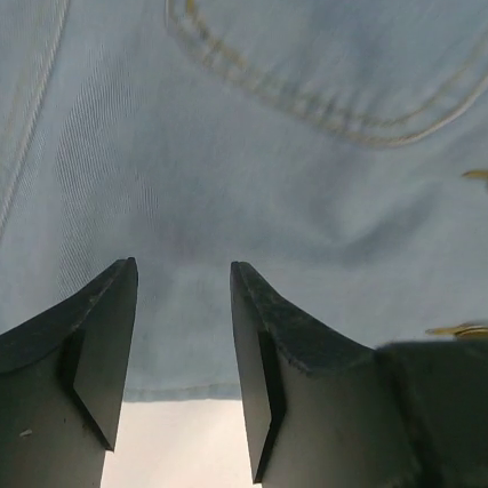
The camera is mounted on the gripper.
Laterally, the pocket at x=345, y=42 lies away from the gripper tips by 6 cm right.
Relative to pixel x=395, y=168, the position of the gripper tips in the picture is lower.
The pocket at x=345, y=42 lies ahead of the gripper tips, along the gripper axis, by 8 cm.
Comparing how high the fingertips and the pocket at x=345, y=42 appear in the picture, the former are lower.
